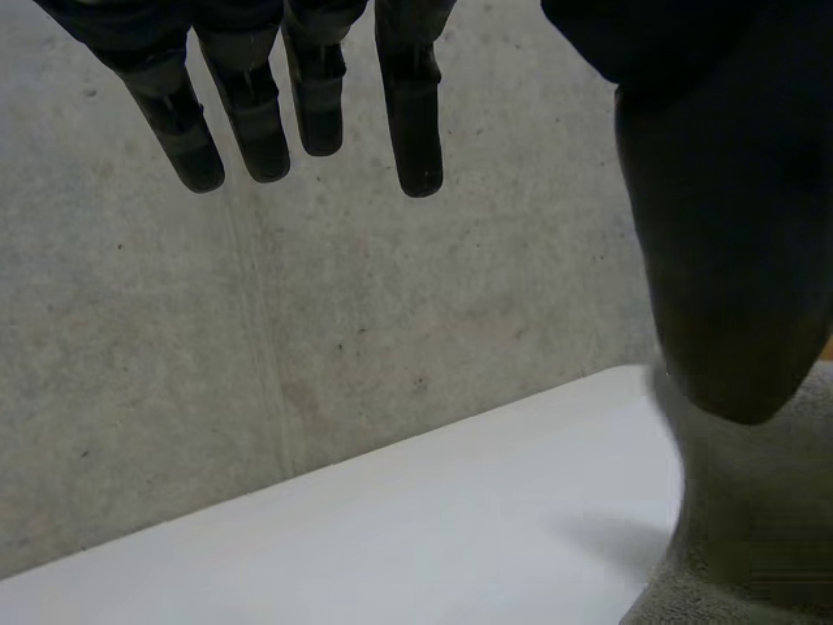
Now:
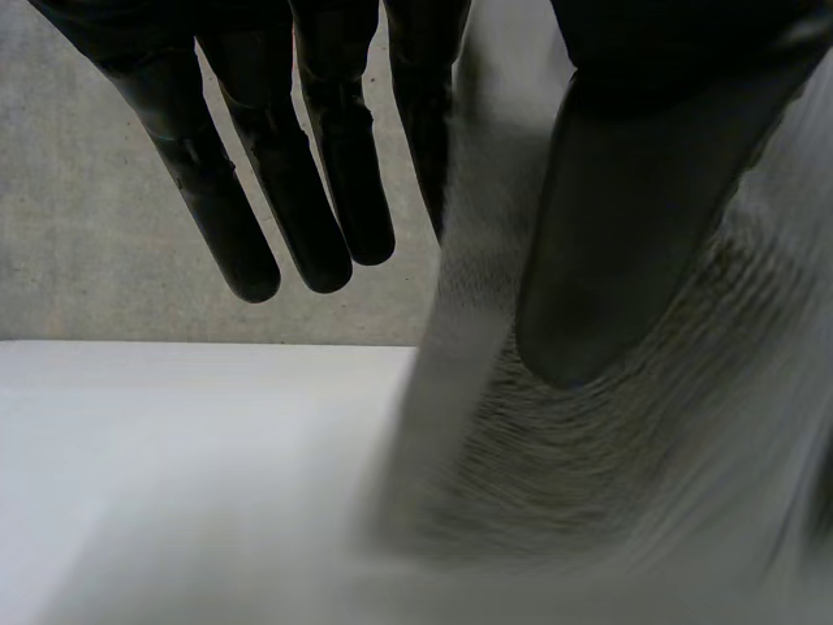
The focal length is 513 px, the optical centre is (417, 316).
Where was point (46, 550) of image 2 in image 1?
out of view
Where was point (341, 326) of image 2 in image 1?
[152, 504]
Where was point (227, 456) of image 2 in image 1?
out of view
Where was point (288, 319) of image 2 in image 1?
[84, 520]
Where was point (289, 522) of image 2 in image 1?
out of view
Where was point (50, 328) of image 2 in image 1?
out of view
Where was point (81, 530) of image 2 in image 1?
out of view
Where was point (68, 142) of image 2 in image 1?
out of view
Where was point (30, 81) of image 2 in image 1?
out of view
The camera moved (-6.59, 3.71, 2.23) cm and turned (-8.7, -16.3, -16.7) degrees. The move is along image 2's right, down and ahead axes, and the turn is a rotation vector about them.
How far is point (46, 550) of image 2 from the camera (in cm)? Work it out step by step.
In image 1: out of view, so can't triangulate
Estimated depth ≈ 27.3 cm
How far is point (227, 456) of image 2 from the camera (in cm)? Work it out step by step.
In image 1: out of view, so can't triangulate
Estimated depth ≈ 37.5 cm
